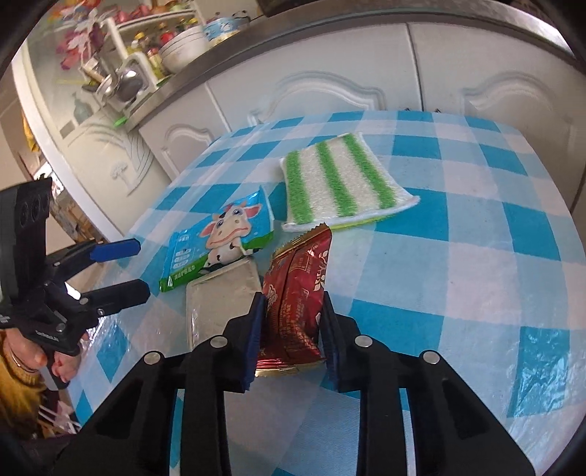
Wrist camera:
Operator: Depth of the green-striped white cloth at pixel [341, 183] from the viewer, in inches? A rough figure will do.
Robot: 7 in
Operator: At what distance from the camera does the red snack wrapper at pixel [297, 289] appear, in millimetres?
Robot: 100 mm
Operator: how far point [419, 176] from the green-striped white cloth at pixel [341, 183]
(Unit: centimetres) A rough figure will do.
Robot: 8 cm
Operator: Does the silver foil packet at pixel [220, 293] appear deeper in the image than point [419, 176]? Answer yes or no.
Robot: no
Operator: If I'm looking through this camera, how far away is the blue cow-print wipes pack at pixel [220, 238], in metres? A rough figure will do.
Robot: 0.18 m
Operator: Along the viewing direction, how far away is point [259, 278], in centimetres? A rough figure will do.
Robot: 16 cm
